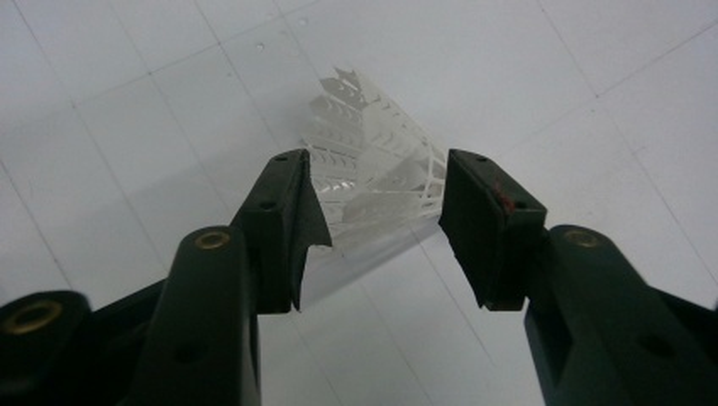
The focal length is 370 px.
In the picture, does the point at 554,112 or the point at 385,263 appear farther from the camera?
the point at 554,112

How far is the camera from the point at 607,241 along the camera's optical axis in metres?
0.075

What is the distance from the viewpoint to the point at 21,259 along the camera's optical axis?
12.8 cm

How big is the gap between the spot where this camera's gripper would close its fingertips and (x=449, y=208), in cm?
2.3

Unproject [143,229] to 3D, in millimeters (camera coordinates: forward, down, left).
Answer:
(137, 10, 81)

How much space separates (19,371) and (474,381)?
0.148m

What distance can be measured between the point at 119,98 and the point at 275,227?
0.110 meters

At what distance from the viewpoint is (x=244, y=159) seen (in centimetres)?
14.8

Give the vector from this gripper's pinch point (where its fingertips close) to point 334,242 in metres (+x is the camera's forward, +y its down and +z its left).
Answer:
(0.041, 0.020, 0.015)

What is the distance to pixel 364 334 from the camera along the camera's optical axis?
146mm

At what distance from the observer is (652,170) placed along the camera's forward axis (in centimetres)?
18.4

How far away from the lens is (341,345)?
0.144 metres

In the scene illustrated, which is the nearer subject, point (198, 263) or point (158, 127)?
point (198, 263)

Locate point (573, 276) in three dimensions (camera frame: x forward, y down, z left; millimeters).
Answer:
(65, 13, -38)

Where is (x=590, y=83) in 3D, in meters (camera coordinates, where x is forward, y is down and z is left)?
(0.185, -0.061, -0.117)

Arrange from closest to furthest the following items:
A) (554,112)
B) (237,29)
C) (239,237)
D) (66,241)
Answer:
1. (239,237)
2. (66,241)
3. (237,29)
4. (554,112)

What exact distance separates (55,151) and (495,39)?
0.194 metres

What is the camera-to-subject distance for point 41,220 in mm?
131

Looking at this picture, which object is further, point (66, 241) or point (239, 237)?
point (66, 241)

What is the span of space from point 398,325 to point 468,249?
0.066 metres

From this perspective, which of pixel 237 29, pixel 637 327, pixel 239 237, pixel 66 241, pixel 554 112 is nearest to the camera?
pixel 637 327

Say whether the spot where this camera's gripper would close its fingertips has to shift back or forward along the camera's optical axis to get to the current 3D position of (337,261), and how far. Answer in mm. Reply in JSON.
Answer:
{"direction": "forward", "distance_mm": 41}

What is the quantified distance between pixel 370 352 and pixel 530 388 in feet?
0.236

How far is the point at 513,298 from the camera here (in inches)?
3.39

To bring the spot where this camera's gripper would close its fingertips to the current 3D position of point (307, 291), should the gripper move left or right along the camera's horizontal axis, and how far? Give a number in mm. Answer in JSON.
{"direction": "left", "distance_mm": 25}

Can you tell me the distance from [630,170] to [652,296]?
5.97 inches

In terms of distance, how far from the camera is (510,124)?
0.566 feet
